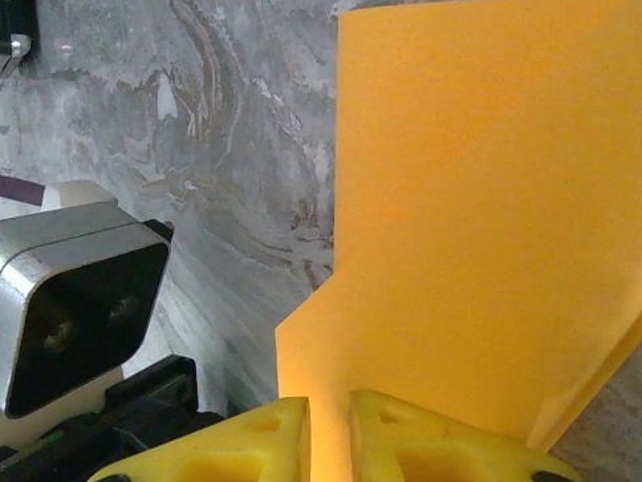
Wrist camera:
Q1. Depth check: is pixel (268,169) in front of pixel (224,206) from the camera's point of view?
A1. yes

Q2. Tell me whether pixel (259,237) is closer to the camera than pixel (44,148).
A2. yes

Q3. Figure out whether pixel (498,393) or pixel (275,272) is nearer the camera.
A3. pixel (498,393)

Q4. How far into the scene is pixel (94,52), counting from the camera (mm)? Digits only.
A4. 279

Q5. What's the distance between pixel (94,52) and pixel (275,272) (mm)? Digits only.
A5. 204

